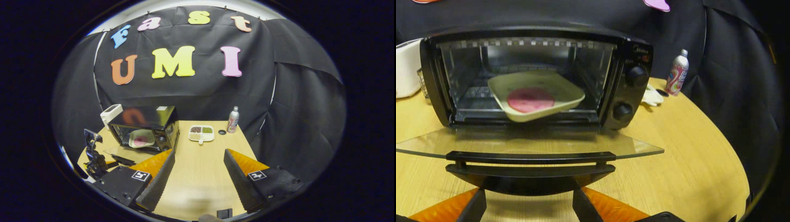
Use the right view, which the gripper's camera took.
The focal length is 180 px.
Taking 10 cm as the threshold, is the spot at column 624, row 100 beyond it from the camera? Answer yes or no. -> yes
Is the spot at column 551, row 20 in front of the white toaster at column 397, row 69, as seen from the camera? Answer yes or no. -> no
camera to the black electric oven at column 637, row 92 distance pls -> 26.3 cm
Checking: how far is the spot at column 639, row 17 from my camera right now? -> 63.5 cm
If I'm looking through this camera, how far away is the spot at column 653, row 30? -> 68.8 cm
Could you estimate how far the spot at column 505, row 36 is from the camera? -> 16.3 cm
